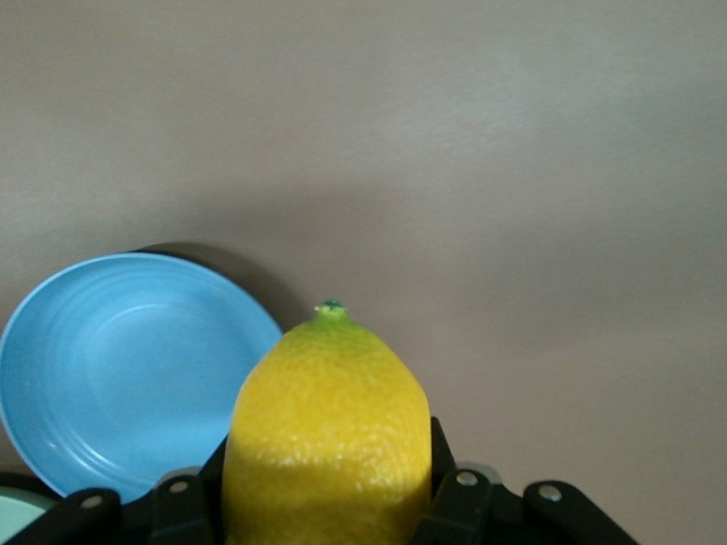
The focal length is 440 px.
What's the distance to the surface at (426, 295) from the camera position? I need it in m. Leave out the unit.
0.297

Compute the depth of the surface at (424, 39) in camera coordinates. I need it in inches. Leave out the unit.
10.2

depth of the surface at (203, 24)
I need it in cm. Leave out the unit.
25.7

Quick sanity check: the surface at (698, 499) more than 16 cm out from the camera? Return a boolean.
True

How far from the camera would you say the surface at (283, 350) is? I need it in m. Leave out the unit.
0.124

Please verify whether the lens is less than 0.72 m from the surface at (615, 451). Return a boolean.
True

